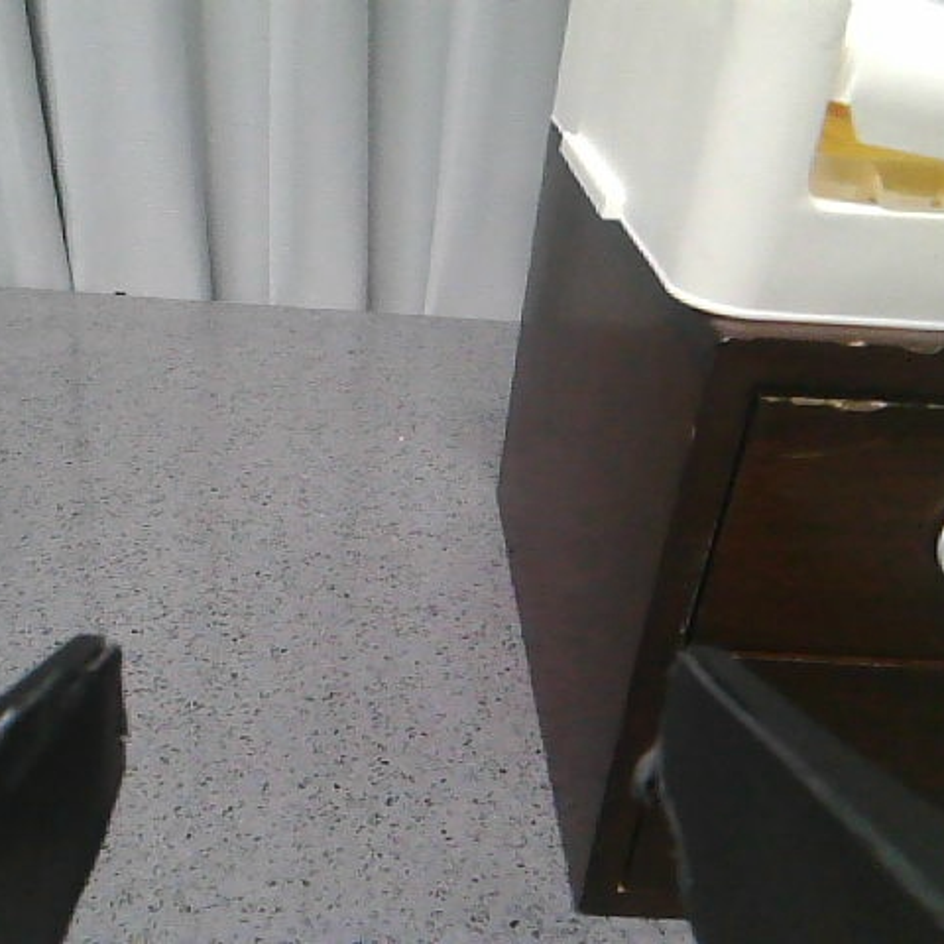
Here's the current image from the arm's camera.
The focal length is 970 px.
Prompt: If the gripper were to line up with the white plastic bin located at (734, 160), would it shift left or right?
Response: That's right.

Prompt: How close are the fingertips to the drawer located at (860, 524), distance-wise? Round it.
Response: The gap is 18cm.

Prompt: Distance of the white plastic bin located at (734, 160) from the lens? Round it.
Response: Around 22cm.

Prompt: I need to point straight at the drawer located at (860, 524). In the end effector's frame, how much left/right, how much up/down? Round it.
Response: You'd move 12cm right and 4cm down.

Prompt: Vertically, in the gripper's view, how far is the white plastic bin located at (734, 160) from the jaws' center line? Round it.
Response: Shift 5cm up to line up.

